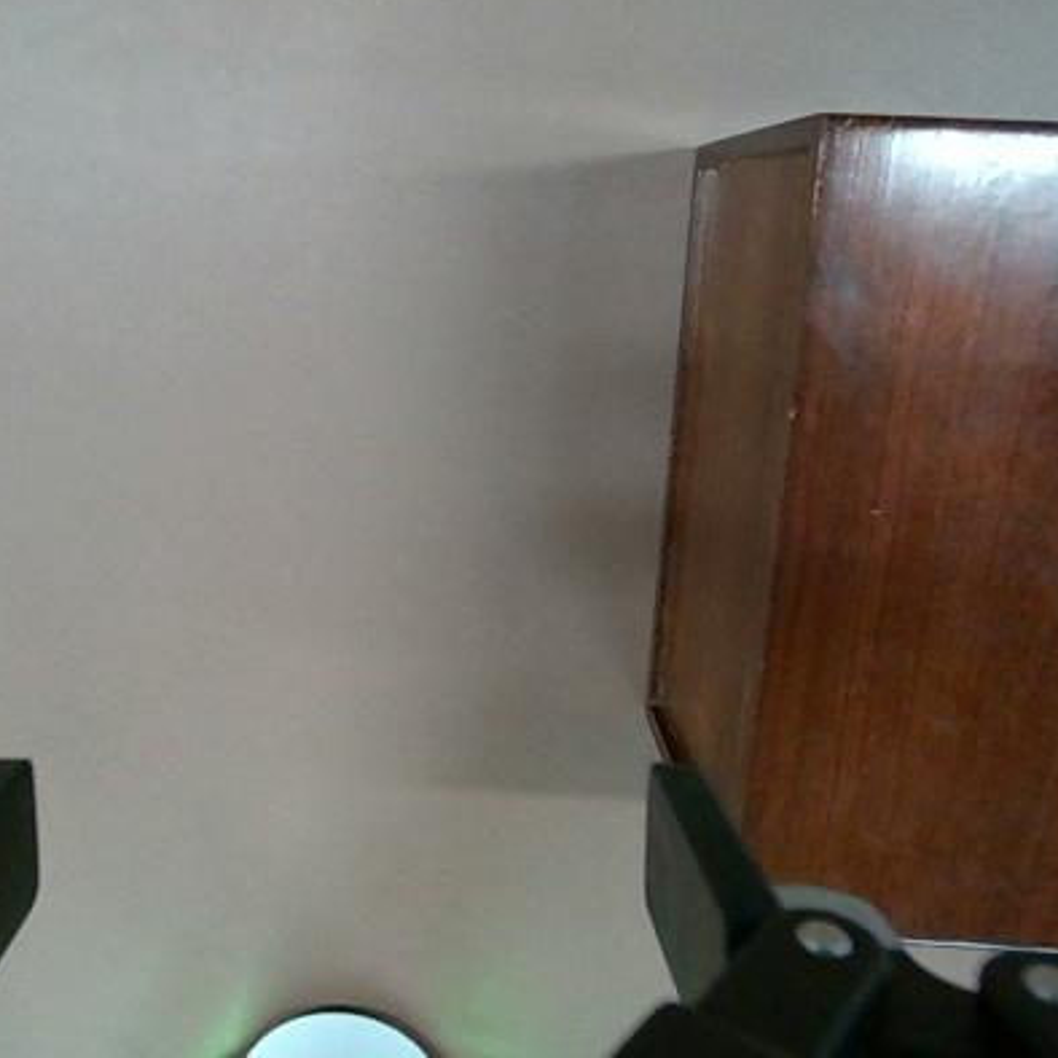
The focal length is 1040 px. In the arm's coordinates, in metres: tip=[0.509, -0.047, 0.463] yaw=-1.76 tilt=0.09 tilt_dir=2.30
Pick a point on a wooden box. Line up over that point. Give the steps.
Wooden box: pixel (954, 635)
Spot straight below the gripper: (431, 404)
Error right in the picture ≈ 0.218 m
Error up in the picture ≈ -0.067 m
Picture right, in the arm's axes = (cos(yaw), sin(yaw)) = (cos(-1.76), sin(-1.76)) = (-0.188, -0.982)
Picture up, in the arm's axes = (-sin(yaw), cos(yaw)) = (0.982, -0.188)
Move = error right * picture right + error up * picture up = 0.218 * (-0.188, -0.982) + (-0.067) * (0.982, -0.188) = (-0.107, -0.201) m
Goal = tip + move = (0.509, -0.047) + (-0.107, -0.201) = (0.402, -0.248) m
Length of the move = sqrt((-0.107)^2 + (-0.201)^2) = 0.228 m
Lined up before moving (within 0.02 m)? 0.228 >= 0.02, so no
